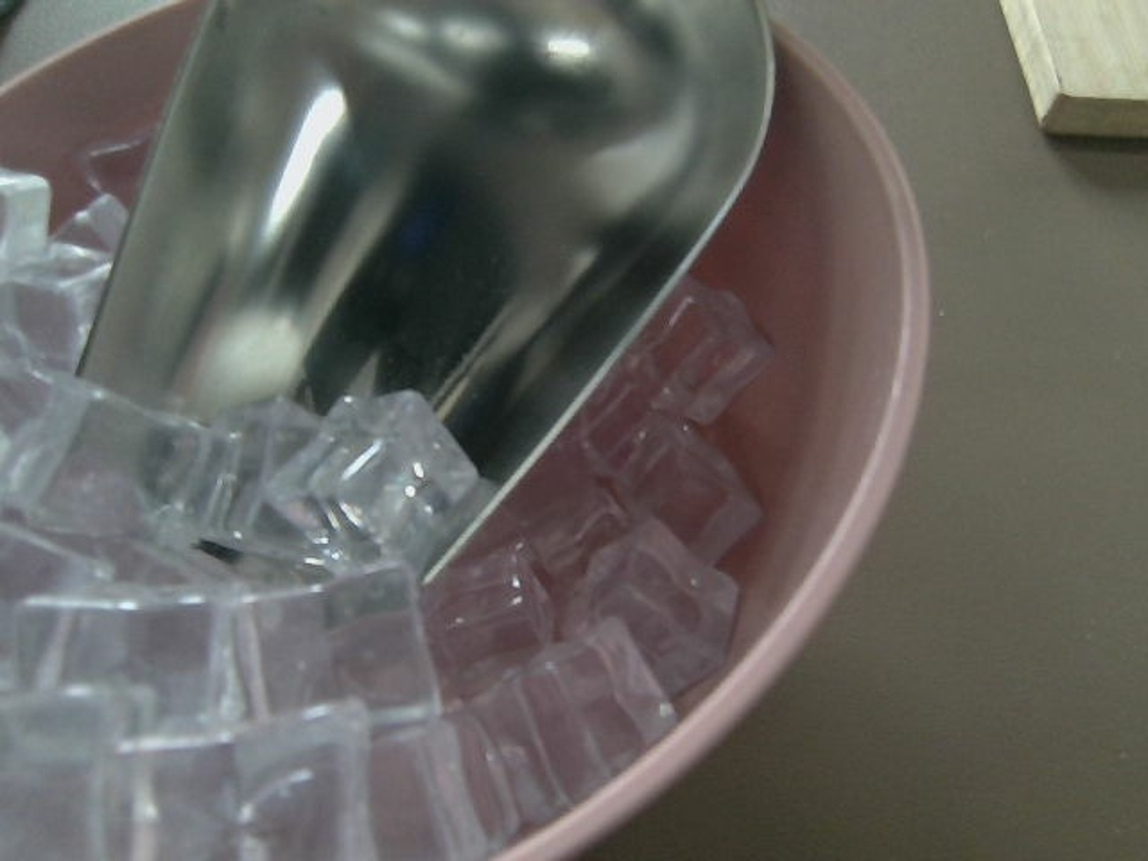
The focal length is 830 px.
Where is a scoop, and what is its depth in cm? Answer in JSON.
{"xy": [443, 198], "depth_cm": 14.1}
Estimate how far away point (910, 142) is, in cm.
29.5
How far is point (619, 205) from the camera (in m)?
0.14
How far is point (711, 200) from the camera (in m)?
0.14
